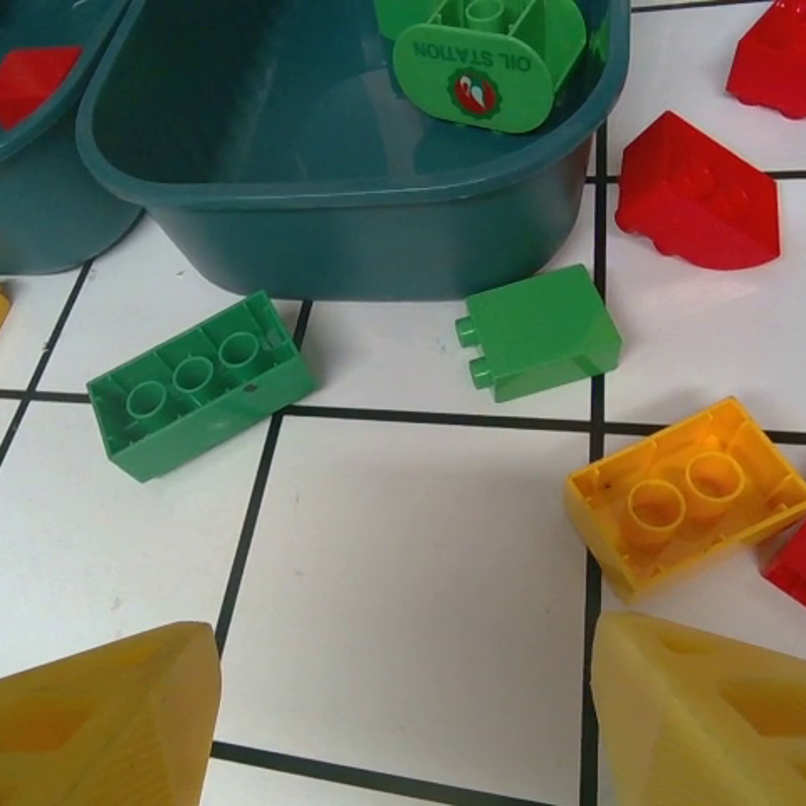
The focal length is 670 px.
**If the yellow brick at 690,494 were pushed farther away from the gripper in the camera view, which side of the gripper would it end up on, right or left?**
Right

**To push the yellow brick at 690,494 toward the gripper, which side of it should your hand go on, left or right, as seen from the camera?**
Right

